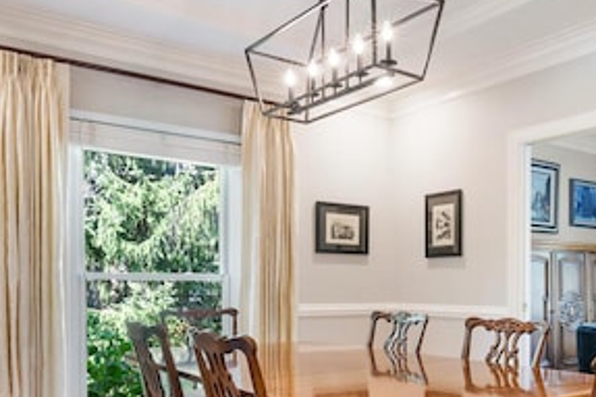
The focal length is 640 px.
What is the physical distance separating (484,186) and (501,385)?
2.85 meters

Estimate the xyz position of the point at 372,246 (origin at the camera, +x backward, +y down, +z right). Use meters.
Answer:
(-5.35, 0.41, 0.64)

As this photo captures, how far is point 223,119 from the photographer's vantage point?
16.1 feet

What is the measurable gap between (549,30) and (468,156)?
114cm

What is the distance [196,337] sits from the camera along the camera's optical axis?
199 cm

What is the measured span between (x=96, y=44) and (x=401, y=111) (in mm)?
2349

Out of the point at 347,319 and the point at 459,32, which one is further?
the point at 347,319

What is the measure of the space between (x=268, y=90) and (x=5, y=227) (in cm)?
212

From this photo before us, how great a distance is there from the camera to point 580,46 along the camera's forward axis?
3.93m

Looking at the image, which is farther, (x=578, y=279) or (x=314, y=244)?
(x=578, y=279)

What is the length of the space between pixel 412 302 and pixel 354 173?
117cm

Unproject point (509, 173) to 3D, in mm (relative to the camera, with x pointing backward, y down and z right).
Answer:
(-4432, -182, 1519)

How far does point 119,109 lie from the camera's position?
15.0 ft

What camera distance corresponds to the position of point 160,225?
4.73 meters

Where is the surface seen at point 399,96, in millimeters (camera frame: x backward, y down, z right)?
(-5426, -839, 876)

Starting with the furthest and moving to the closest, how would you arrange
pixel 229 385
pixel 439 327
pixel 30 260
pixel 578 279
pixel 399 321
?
1. pixel 578 279
2. pixel 439 327
3. pixel 30 260
4. pixel 399 321
5. pixel 229 385

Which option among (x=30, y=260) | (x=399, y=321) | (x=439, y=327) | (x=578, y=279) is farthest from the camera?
(x=578, y=279)

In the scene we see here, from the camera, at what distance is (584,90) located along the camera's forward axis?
3.91 metres

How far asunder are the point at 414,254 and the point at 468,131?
1094mm

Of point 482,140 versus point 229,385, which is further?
point 482,140

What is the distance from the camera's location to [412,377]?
2231 mm

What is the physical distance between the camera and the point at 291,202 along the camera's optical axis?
4.87 m

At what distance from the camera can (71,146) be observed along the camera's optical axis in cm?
443
